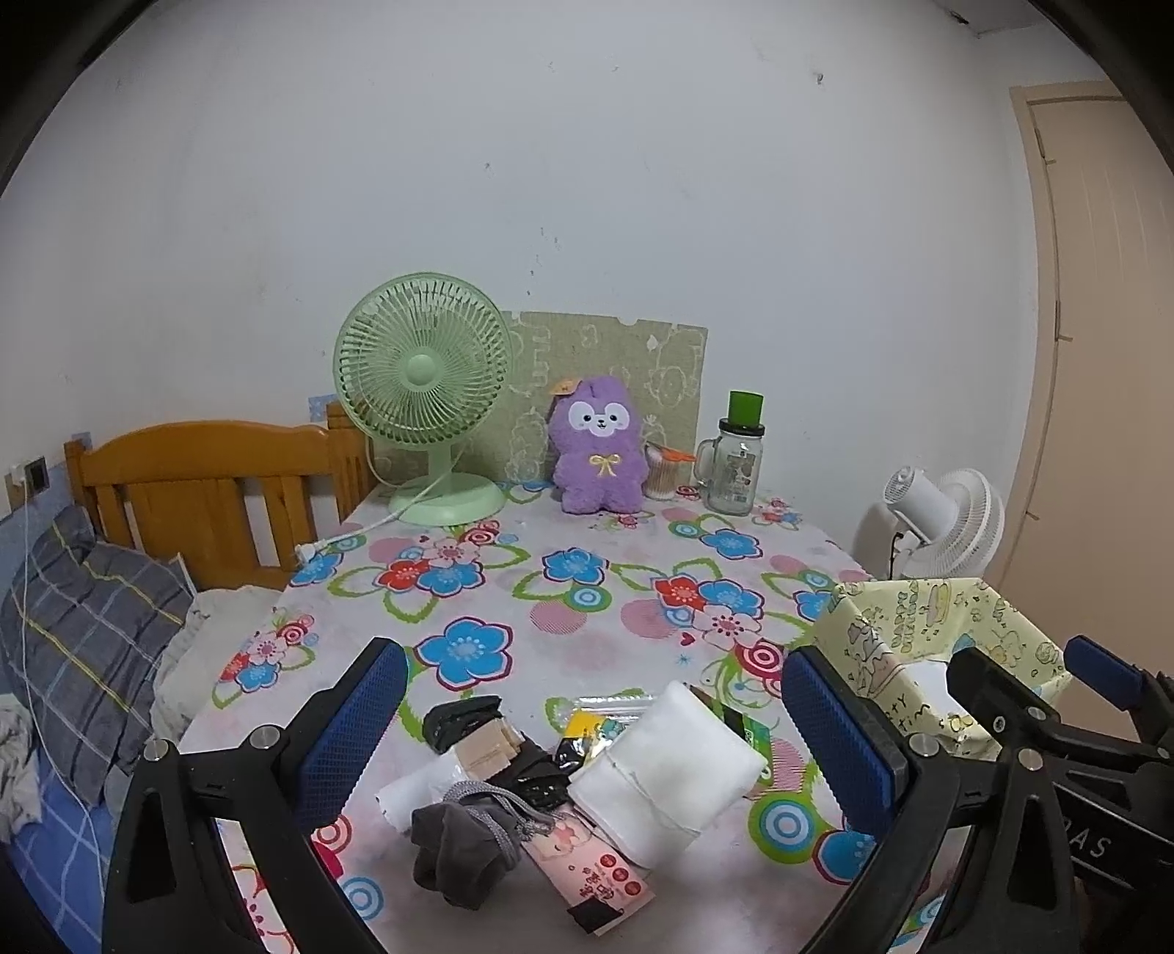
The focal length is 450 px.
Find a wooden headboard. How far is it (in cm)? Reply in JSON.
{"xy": [213, 484], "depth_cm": 64.1}
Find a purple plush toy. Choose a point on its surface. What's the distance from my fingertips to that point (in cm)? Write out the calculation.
Where the fingertips would meet: pixel (591, 630), depth ≈ 13.1 cm
Purple plush toy: pixel (598, 448), depth ≈ 63.7 cm
Forward = object depth - fingertip depth = 63.7 - 13.1 = 50.6 cm
Right of the fingertips ≈ 0.9 cm
Down from the fingertips ≈ -12.7 cm
Distance = sqrt(forward^2 + right^2 + down^2) = sqrt(50.6^2 + 0.9^2 + (-12.7)^2) = 52.2 cm
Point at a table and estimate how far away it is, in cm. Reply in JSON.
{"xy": [587, 580], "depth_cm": 47.8}
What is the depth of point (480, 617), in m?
0.405
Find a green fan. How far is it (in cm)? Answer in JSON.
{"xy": [425, 396], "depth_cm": 47.8}
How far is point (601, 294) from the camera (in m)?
0.665
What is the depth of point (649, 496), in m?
0.729
